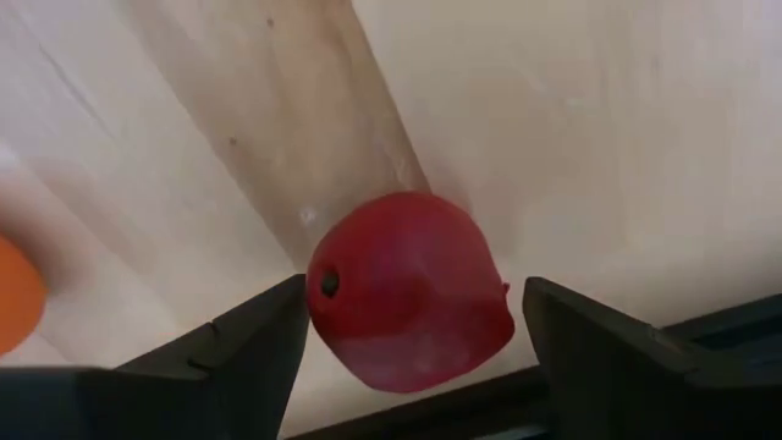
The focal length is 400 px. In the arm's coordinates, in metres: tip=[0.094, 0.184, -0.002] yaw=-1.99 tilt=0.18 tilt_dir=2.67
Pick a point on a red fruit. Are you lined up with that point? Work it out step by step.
Red fruit: pixel (409, 291)
Spot straight below the gripper: (426, 290)
Gap right in the image ~ -0.005 m
Gap up in the image ~ 0.017 m
Image right, in the arm's axes = (cos(yaw), sin(yaw)) = (cos(-1.99), sin(-1.99)) = (-0.407, -0.913)
Image up, in the arm's axes = (-sin(yaw), cos(yaw)) = (0.913, -0.407)
Move = gap right * image right + gap up * image up = -0.005 * (-0.407, -0.913) + 0.017 * (0.913, -0.407) = (0.018, -0.002) m
Target = tip + move = (0.094, 0.184) + (0.018, -0.002) = (0.112, 0.182) m
Length of the move = sqrt(0.018**2 + (-0.002)**2) = 0.018 m
Lined up (within 0.02 m)? 0.018 < 0.02, so yes
